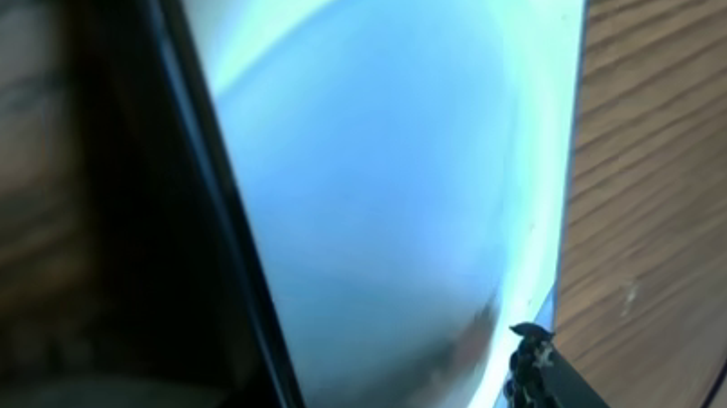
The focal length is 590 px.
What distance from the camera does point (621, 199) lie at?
14.8cm

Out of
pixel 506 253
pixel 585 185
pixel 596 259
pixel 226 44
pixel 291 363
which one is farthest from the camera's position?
pixel 596 259

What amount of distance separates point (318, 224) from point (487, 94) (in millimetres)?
33

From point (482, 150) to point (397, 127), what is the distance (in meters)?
0.020

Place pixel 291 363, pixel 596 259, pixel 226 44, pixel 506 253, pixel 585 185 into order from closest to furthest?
1. pixel 226 44
2. pixel 291 363
3. pixel 506 253
4. pixel 585 185
5. pixel 596 259

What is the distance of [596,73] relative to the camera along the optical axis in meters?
0.113

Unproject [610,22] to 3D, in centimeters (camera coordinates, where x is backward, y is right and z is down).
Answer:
(-10.8, 4.8, -3.5)

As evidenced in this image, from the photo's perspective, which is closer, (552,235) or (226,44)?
(226,44)

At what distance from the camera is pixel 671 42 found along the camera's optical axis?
0.417 ft

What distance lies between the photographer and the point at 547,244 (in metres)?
0.122

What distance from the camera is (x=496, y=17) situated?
83 millimetres

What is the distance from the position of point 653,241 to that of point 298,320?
137 millimetres

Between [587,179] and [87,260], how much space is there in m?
0.105

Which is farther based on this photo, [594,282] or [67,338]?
[594,282]

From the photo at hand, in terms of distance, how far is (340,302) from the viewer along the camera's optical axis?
0.085 metres

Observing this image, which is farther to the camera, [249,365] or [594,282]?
[594,282]

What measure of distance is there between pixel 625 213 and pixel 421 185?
92mm

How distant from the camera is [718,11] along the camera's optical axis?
0.135 metres

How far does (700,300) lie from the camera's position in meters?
0.245

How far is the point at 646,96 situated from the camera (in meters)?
0.132

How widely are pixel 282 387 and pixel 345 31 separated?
0.047 m

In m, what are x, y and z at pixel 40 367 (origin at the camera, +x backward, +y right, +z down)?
(-0.070, -0.037, 0.019)

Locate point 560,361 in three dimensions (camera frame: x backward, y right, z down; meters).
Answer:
(-0.087, 0.029, 0.023)
